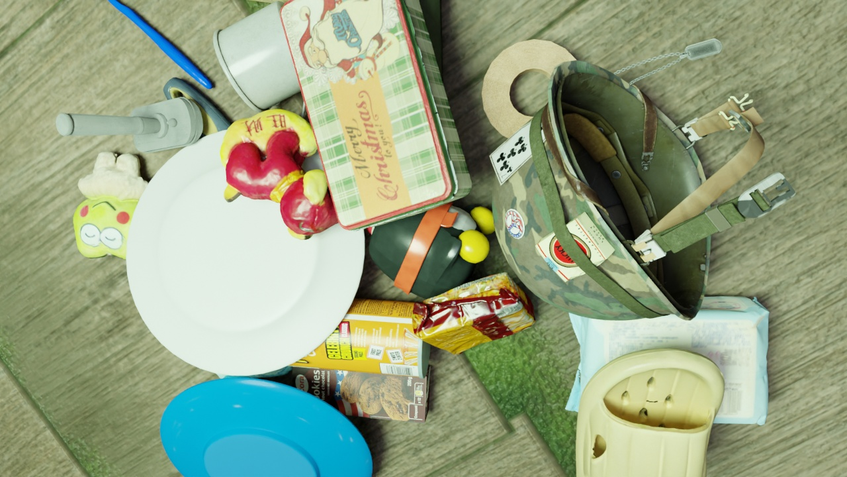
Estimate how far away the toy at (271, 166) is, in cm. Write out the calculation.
Endpoints: (291, 111), (292, 236)
True size ≈ 11.2 cm
Size in the image = √((292 − 291)² + (236 − 111)²) = 125 px
Focal length ≈ 610 px
Distance = focal length × true size ÷ size in the image = 610 × 11.2 ÷ 125 = 54.7 cm
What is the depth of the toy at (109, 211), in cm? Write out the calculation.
Endpoints: (121, 154), (90, 258)
True size ≈ 11.4 cm
Size in the image = √((121 − 90)² + (258 − 154)²) = 109 px
Distance = focal length × true size ÷ size in the image = 610 × 11.4 ÷ 109 = 63.8 cm
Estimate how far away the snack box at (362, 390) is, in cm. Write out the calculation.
Endpoints: (294, 385), (429, 383)
True size ≈ 14.3 cm
Size in the image = √((429 − 294)² + (385 − 383)²) = 135 px
Distance = focal length × true size ÷ size in the image = 610 × 14.3 ÷ 135 = 64.6 cm
